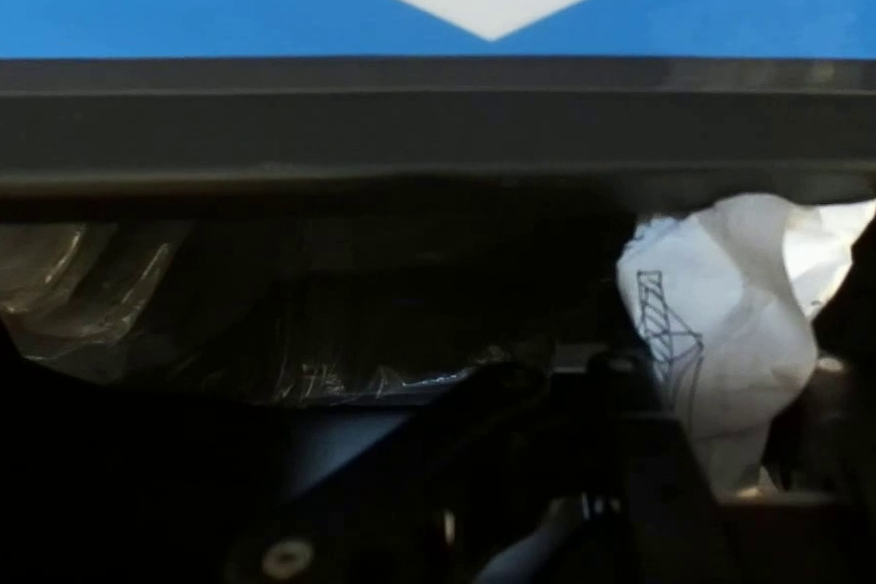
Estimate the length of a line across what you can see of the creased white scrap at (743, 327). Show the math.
True span ≈ 3.8 cm
Endpoints: (616, 279), (818, 356)
Span in the image = √((818 − 616)² + (356 − 279)²) = 216 px
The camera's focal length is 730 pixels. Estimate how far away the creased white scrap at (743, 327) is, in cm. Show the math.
Distance = focal length × true span ÷ span in the image = 730 × 3.8 ÷ 216 = 12.8 cm
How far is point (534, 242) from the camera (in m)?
0.528
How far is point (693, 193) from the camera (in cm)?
13.5
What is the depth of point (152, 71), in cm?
12.9
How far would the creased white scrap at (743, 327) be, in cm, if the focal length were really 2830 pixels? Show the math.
Distance = focal length × true span ÷ span in the image = 2830 × 3.8 ÷ 216 = 49.8 cm
